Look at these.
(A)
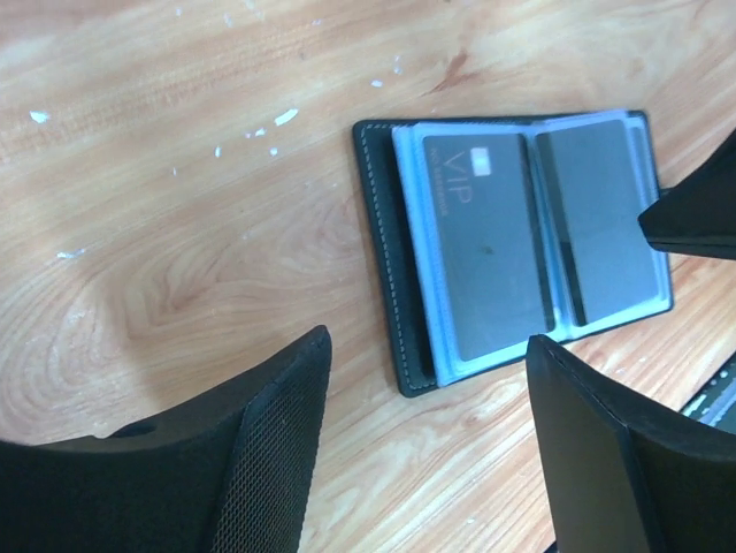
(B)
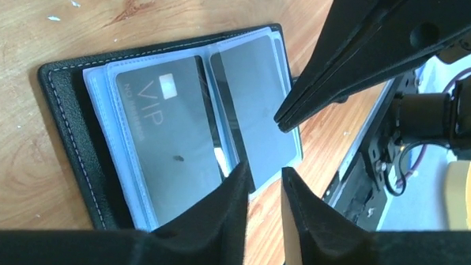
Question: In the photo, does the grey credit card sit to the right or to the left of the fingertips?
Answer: left

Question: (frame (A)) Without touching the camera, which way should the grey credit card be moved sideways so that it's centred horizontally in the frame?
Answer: left

